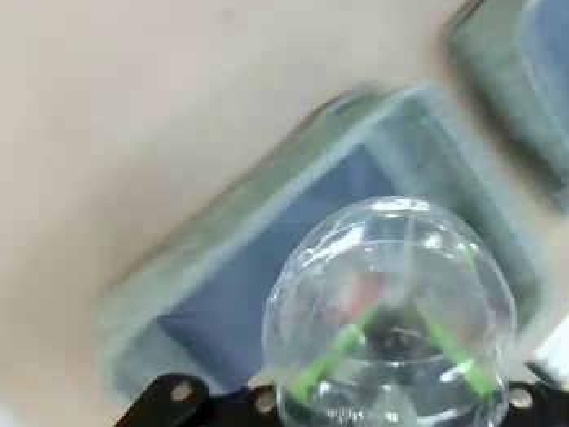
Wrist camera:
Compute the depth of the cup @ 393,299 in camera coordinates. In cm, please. 11.5 centimetres or so.
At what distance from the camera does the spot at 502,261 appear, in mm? Looks like 460 millimetres.
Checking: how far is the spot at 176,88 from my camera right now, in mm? I'd say 410 millimetres.
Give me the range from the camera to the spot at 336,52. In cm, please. It's about 43.6 centimetres away.
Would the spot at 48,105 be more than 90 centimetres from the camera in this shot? No.
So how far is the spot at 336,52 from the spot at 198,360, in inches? Approximately 10.1 inches.
